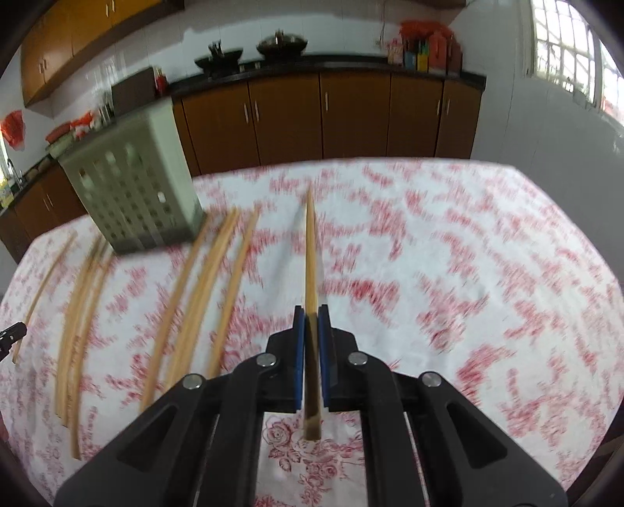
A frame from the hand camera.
camera depth of the spot at pixel (494, 336): 13.8 cm
nearest to cam (the spot at pixel (164, 145)|the spot at pixel (433, 194)): The spot at pixel (164, 145)
camera range to the spot at pixel (409, 258): 20.3 cm
the spot at pixel (402, 232) camera depth: 22.9 cm
depth to the spot at pixel (475, 95): 108.1 cm
the spot at pixel (383, 268) depth (from camera): 19.7 cm
est. distance the spot at pixel (433, 194) to the spot at pixel (383, 268): 16.1 cm
